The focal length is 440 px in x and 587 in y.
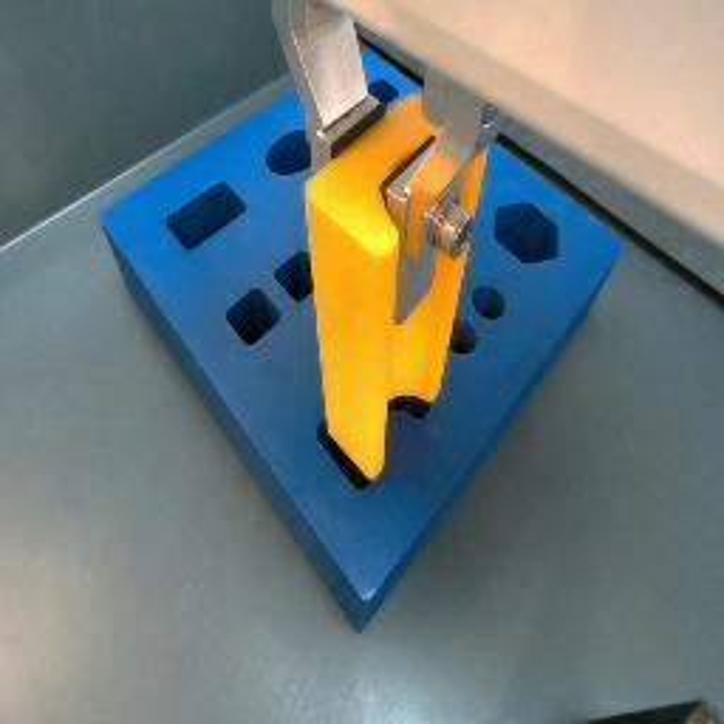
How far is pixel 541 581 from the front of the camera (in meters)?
0.229

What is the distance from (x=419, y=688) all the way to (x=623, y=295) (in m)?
0.252

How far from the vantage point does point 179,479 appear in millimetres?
244

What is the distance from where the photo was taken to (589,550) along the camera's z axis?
237mm

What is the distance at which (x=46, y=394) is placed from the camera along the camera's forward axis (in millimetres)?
264

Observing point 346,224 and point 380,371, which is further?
point 380,371

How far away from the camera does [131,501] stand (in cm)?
23.7

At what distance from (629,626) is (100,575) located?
10.53 inches

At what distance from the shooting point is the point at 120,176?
0.354m

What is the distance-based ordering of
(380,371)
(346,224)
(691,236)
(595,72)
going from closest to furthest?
1. (595,72)
2. (346,224)
3. (380,371)
4. (691,236)

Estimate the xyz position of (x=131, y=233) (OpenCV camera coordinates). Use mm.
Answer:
(-129, -56, 255)

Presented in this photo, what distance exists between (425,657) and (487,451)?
0.269 ft

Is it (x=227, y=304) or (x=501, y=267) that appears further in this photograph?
(x=501, y=267)

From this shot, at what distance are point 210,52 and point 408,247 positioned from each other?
336 mm

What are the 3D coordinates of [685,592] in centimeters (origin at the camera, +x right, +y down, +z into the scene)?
(17.4, 9.1, 23.0)

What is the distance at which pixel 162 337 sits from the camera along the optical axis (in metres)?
0.274

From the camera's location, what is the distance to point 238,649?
209 millimetres

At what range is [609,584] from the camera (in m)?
0.230

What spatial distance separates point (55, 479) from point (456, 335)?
9.04 inches

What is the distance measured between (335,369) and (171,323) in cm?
11.4

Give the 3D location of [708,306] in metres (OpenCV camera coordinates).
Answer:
(0.258, -0.030, 0.318)

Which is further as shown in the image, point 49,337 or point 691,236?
point 691,236

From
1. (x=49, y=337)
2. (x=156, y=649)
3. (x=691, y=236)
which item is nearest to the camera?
(x=156, y=649)
